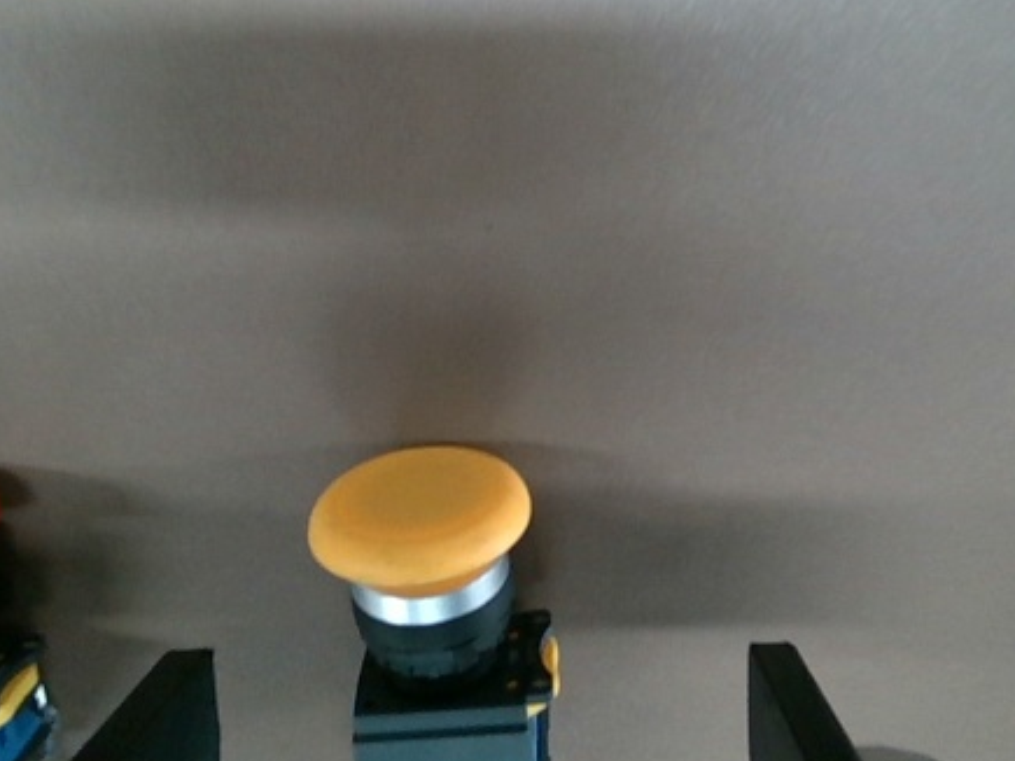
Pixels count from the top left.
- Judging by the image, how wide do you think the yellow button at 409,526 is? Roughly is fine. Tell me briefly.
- I'd estimate 0.04 metres.
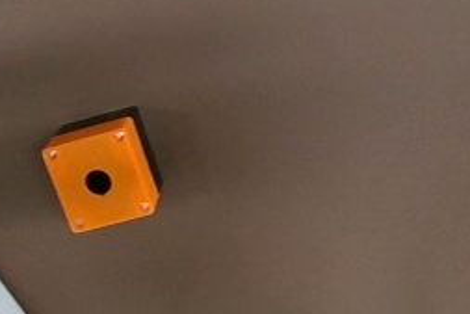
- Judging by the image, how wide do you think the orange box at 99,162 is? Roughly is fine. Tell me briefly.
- I'd estimate 0.08 metres.
